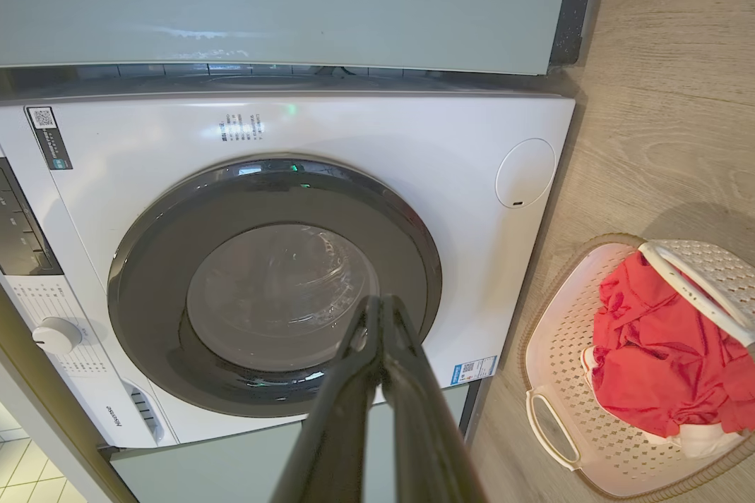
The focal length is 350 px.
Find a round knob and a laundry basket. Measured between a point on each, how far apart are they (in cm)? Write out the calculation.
Round knob: at (57, 334), depth ≈ 46.0 cm
Laundry basket: at (638, 470), depth ≈ 40.0 cm
Offset across the image ≈ 76.2 cm
Depth offset = 46.0 - 40.0 = 6.0 cm
Straight-line distance = sqrt(offset across the image^2 + depth offset^2) = sqrt(76.2^2 + 6.0^2) = 76.4 cm
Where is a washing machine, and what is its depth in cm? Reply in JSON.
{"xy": [192, 211], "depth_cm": 40.8}
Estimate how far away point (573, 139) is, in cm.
56.5
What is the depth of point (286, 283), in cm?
55.6
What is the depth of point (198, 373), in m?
0.546
